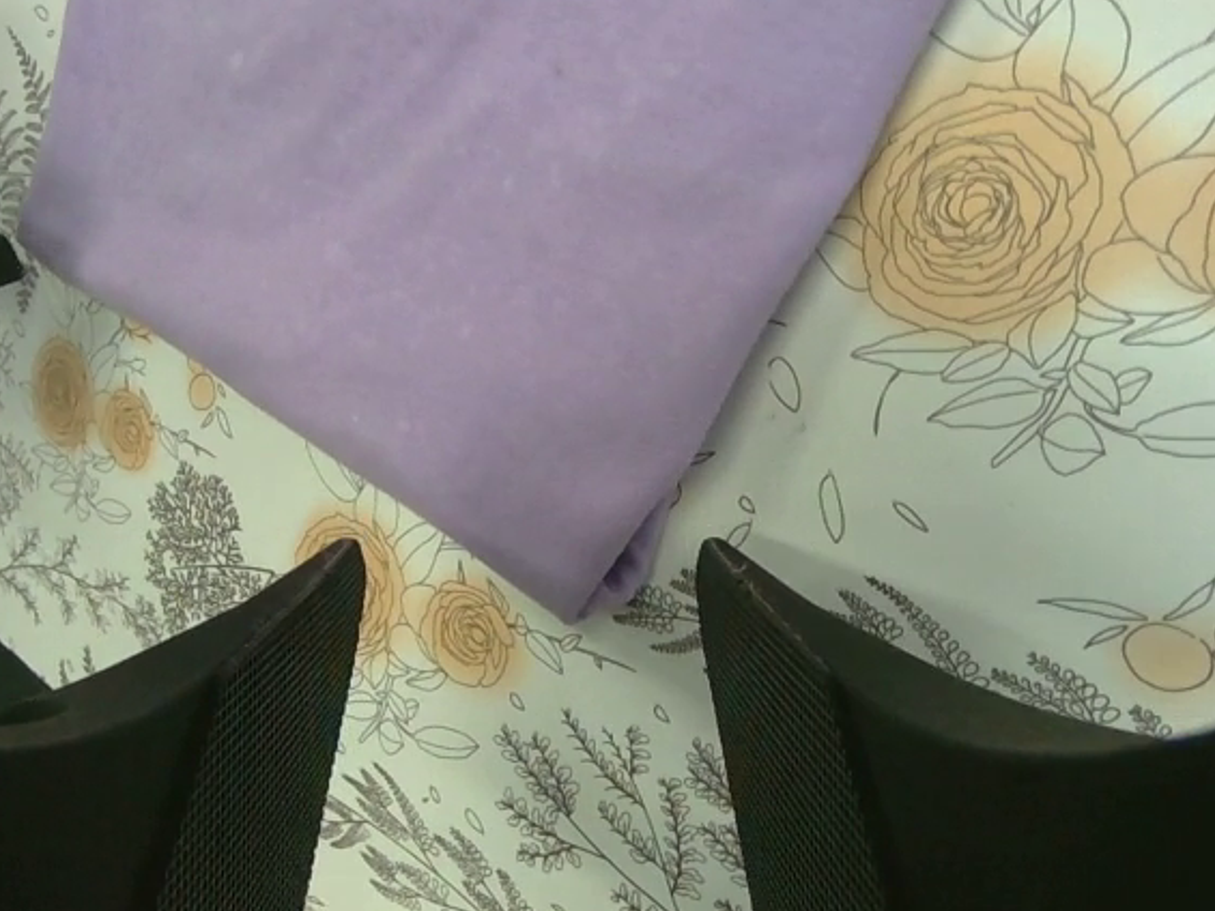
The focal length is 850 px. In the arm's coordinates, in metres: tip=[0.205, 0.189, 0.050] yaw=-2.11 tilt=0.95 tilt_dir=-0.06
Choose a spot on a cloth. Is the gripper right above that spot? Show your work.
Cloth: pixel (476, 194)
Where the gripper would land: (590, 540)
Gap right in the image ≈ -0.029 m
Gap up in the image ≈ 0.072 m
Image right, in the arm's axes = (cos(yaw), sin(yaw)) = (cos(-2.11), sin(-2.11)) = (-0.513, -0.858)
Image up, in the arm's axes = (-sin(yaw), cos(yaw)) = (0.858, -0.513)
Move = gap right · image right + gap up · image up = -0.029 · (-0.513, -0.858) + 0.072 · (0.858, -0.513) = (0.077, -0.012) m
New position = tip + move = (0.205, 0.189) + (0.077, -0.012) = (0.282, 0.177) m
Length of the move = √(0.077² + (-0.012)²) = 0.078 m
Lined up (within 0.02 m)? 0.078 ≥ 0.02, so no
